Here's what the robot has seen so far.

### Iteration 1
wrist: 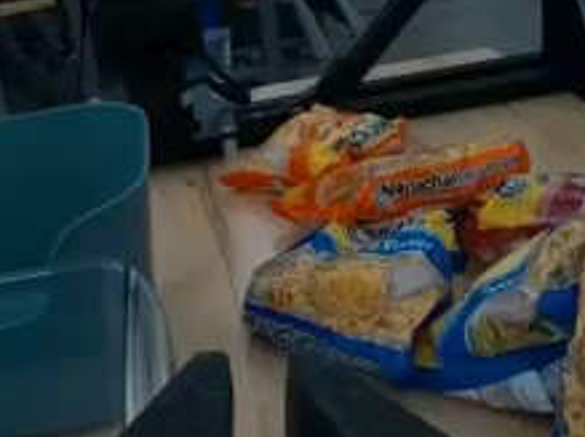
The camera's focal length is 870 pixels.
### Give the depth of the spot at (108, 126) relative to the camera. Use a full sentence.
The distance from the camera to the spot at (108, 126) is 20.3 inches.

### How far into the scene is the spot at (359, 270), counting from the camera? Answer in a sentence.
The camera's distance to the spot at (359, 270) comes out to 17.2 inches.


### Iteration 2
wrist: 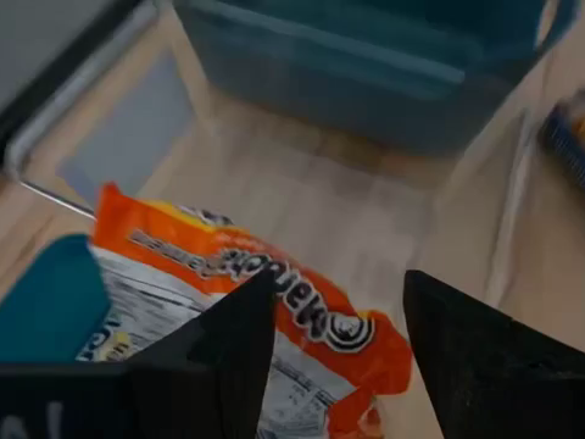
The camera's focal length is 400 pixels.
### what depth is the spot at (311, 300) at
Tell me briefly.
The camera depth at the spot at (311, 300) is 4.3 inches.

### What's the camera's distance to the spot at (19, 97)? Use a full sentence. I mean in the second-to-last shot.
The z-distance from the camera to the spot at (19, 97) is 119.8 inches.

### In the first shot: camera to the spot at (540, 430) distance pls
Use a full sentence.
The spot at (540, 430) appears at a camera distance of 15.4 inches.

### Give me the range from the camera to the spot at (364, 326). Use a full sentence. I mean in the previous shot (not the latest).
Along the camera's viewing axis, the spot at (364, 326) is 16.5 inches out.

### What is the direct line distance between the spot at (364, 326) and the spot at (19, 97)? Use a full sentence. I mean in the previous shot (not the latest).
The 3D distance between the spot at (364, 326) and the spot at (19, 97) comes to 112.5 inches.

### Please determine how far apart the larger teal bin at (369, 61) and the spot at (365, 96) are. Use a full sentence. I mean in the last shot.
In the real scene, the larger teal bin at (369, 61) and the spot at (365, 96) are separated by 1.3 inches, point to point.

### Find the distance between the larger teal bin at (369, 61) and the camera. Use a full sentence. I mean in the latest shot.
The camera depth at the larger teal bin at (369, 61) is 9.3 inches.

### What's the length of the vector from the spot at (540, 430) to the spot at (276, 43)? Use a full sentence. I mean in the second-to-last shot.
The spot at (540, 430) and the spot at (276, 43) sit about 104.3 inches from each other.

